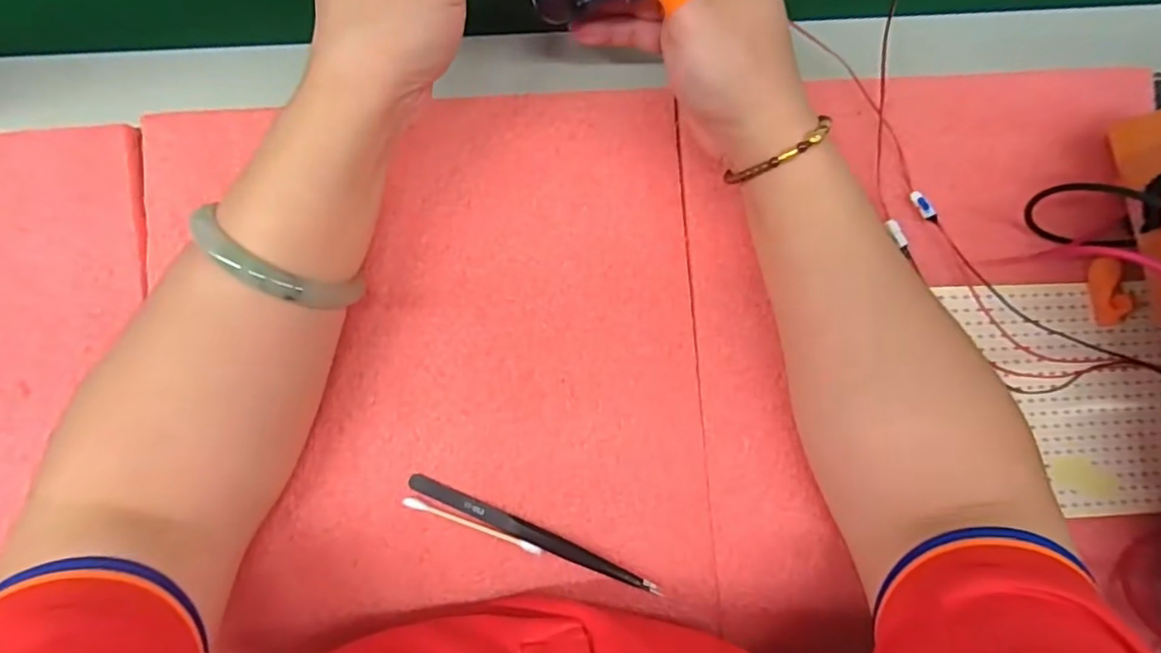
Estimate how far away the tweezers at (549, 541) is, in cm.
29.3
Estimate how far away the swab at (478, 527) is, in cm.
29.4
